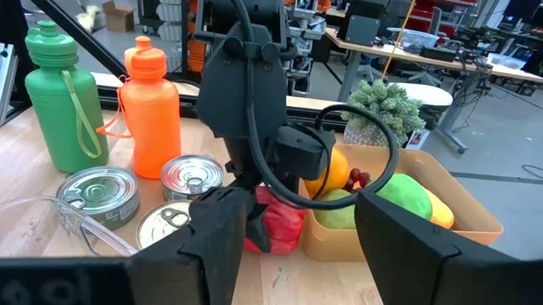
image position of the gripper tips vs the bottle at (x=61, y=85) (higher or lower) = lower
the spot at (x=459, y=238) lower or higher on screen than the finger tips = lower
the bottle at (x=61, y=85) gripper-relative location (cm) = left: 26.1, up: 1.8, forward: 23.4
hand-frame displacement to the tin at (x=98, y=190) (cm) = left: 22.3, down: 10.3, forward: 20.1
